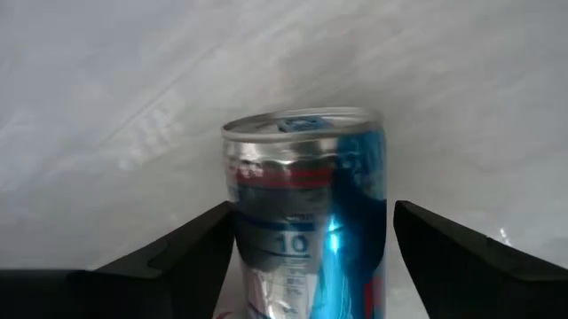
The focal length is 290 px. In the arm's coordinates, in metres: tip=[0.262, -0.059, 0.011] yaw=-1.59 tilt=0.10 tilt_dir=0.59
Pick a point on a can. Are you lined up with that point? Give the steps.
Can: pixel (306, 176)
Where the gripper would land: (313, 212)
Gap right in the image ~ -0.003 m
Gap up in the image ~ 0.024 m
Image right, in the arm's axes = (cos(yaw), sin(yaw)) = (cos(-1.59), sin(-1.59)) = (-0.019, -1.000)
Image up, in the arm's axes = (-sin(yaw), cos(yaw)) = (1.000, -0.019)
Move = gap right * image right + gap up * image up = -0.003 * (-0.019, -1.000) + 0.024 * (1.000, -0.019) = (0.024, 0.003) m
Goal = tip + move = (0.262, -0.059) + (0.024, 0.003) = (0.286, -0.056) m
Distance to move = sqrt(0.024**2 + 0.003**2) = 0.024 m
Lined up (within 0.02 m)? 0.024 >= 0.02, so no
